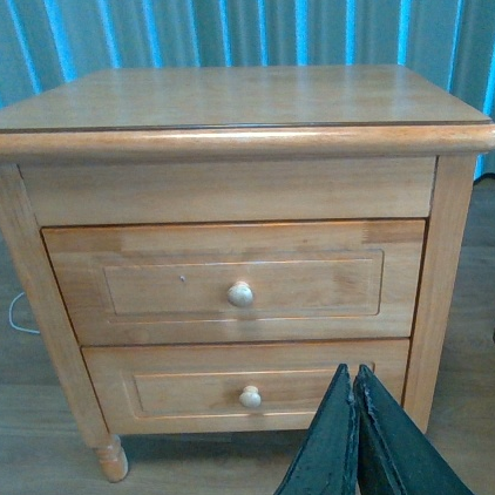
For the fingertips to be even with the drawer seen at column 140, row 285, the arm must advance 32.5 cm.
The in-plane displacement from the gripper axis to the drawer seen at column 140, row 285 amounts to 17.5 cm left and 18.0 cm down.
